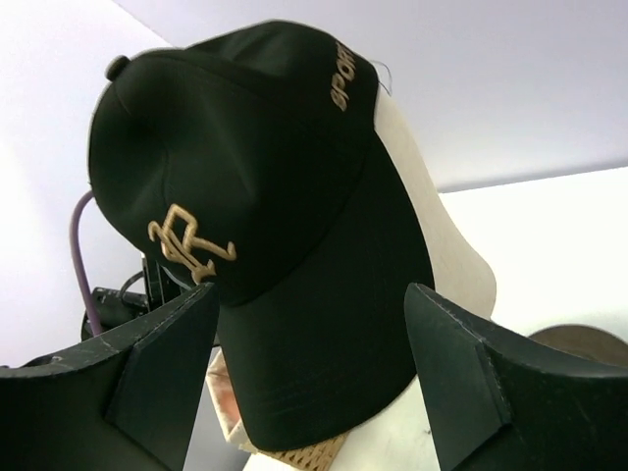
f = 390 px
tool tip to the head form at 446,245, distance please 13 centimetres.
